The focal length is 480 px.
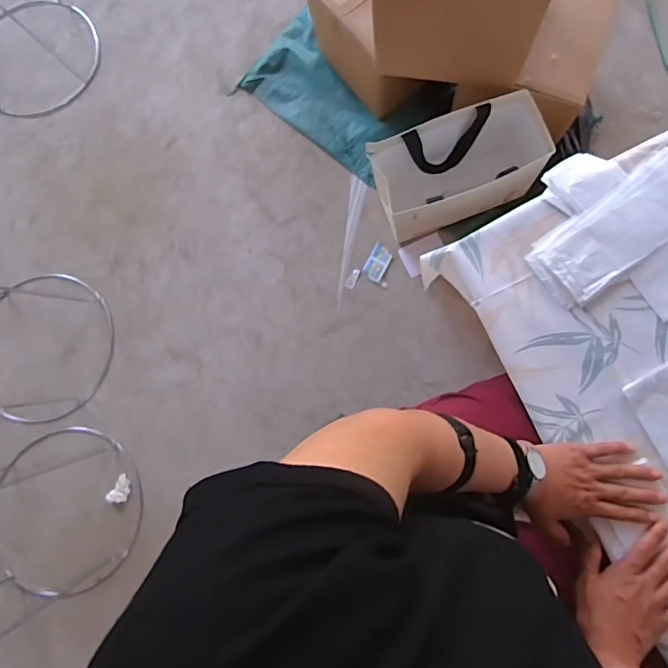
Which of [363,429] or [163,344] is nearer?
[363,429]

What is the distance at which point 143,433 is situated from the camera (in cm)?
126.4

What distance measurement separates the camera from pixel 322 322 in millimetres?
1199

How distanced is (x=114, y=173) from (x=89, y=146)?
4.13 inches

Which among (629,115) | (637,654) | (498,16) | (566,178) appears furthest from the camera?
(629,115)

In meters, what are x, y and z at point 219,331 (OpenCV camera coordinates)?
(-0.274, -0.016, 1.220)

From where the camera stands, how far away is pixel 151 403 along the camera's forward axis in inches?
49.55

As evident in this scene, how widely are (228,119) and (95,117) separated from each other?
1.198ft

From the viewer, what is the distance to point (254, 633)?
18.1 centimetres

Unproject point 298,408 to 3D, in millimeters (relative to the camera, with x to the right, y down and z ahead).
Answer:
(-78, 167, 1200)

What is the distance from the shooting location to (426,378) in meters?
1.188

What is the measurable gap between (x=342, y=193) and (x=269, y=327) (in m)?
0.385

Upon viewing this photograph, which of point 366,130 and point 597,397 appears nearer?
point 597,397

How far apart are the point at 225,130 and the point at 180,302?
1.516 feet

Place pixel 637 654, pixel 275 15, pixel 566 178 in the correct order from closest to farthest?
pixel 637 654 < pixel 566 178 < pixel 275 15

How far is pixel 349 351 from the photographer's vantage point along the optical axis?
1.197 metres

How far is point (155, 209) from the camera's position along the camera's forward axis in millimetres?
1263

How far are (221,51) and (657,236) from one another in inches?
47.99

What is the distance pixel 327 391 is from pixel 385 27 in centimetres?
80.1

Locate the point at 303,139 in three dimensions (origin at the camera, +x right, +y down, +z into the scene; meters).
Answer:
(-0.077, -0.516, 1.222)

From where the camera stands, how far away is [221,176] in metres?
1.240

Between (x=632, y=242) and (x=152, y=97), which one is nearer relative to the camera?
(x=632, y=242)

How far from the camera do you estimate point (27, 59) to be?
1.320 m
